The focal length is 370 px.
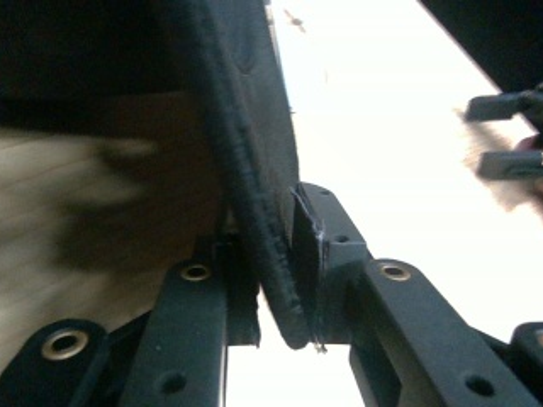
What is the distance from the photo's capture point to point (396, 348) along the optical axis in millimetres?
60

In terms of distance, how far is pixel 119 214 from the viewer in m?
0.124

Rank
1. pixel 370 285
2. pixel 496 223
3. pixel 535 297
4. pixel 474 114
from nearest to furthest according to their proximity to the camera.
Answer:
pixel 370 285 < pixel 535 297 < pixel 496 223 < pixel 474 114

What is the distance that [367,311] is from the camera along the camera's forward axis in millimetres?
72

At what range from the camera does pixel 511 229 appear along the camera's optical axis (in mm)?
292

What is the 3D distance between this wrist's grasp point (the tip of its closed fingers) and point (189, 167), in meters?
0.055

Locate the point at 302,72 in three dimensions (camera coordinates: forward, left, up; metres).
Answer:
(0.244, -0.020, 0.086)

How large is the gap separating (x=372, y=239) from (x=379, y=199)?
3.2 centimetres

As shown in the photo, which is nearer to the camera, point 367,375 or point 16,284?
point 367,375

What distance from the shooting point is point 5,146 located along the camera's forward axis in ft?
0.373

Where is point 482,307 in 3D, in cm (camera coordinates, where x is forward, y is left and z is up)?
(21.6, -11.8, -5.8)

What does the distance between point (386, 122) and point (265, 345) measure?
19.8 cm

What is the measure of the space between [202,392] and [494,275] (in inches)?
9.65

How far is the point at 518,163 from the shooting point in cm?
29.6

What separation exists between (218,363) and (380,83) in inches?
11.64

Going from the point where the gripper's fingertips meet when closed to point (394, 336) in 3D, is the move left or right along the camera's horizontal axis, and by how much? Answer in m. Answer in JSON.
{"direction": "right", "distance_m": 0.024}

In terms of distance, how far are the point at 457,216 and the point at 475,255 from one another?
1.11 inches

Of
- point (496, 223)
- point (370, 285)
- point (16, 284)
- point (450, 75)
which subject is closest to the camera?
point (370, 285)

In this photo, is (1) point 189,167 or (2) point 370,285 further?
(1) point 189,167

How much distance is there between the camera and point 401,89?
324 mm

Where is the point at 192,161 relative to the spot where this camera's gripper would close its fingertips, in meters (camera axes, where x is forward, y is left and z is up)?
(0.048, 0.029, 0.013)

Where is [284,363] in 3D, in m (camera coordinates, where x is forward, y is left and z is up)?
(0.128, -0.004, -0.056)

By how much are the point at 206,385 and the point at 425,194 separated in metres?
0.229

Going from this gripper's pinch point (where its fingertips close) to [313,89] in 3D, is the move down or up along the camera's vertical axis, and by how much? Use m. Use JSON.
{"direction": "up", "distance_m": 0.069}

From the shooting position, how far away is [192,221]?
140 mm

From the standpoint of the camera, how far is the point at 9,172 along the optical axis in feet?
0.362

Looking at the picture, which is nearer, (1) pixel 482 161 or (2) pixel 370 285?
(2) pixel 370 285
